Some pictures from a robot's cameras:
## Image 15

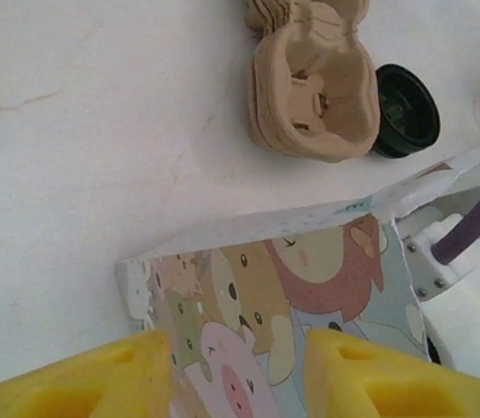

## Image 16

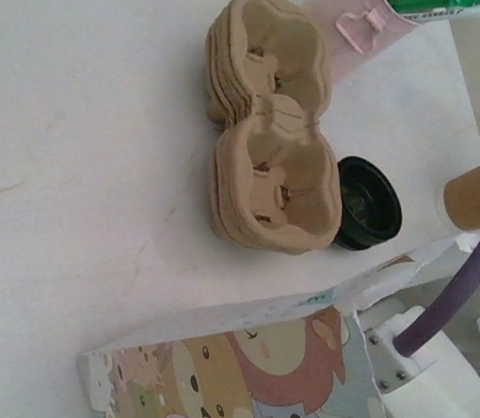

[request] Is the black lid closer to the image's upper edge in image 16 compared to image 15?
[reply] no
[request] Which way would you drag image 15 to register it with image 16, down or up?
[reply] down
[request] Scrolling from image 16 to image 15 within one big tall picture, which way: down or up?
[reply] down
